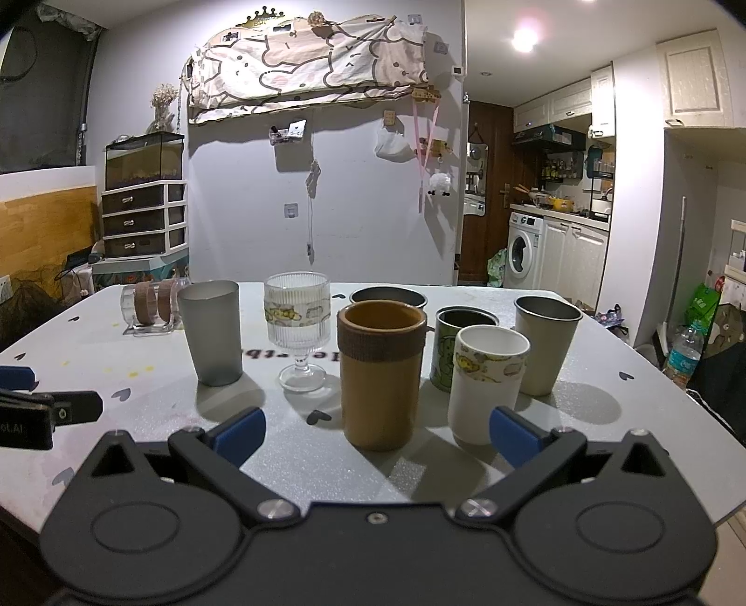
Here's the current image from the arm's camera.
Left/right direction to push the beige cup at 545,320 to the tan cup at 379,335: left.
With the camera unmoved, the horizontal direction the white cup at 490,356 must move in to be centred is left.
